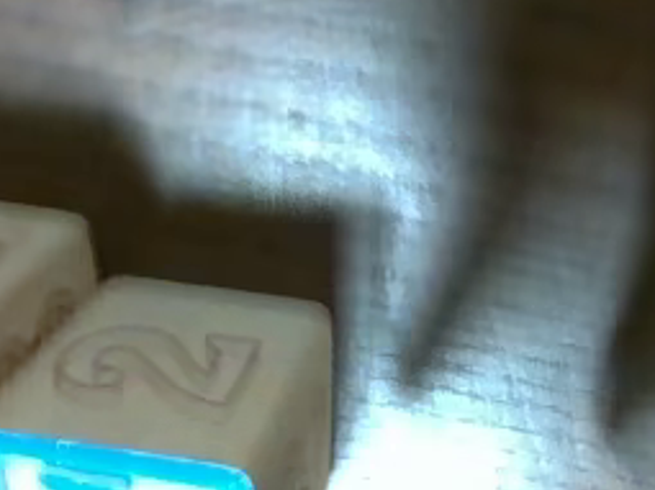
Input: How far from the camera would you say the surface at (x=283, y=478) is?
Output: 0.09 m
Input: Tell me the distance between the surface at (x=296, y=203) and the surface at (x=491, y=416).
Output: 0.04 m
Input: Please give distance of the surface at (x=21, y=24) from the surface at (x=486, y=245).
Output: 0.06 m
Input: For this image, determine the depth of the surface at (x=227, y=232).
Output: 0.10 m
Input: Work out how far the surface at (x=486, y=245) is from the camera's viewpoint.
Output: 0.09 m
Input: Quick one: depth of the surface at (x=437, y=434)?
Output: 0.11 m
Input: the surface at (x=296, y=203) further than 0.2 m from cam
Output: no
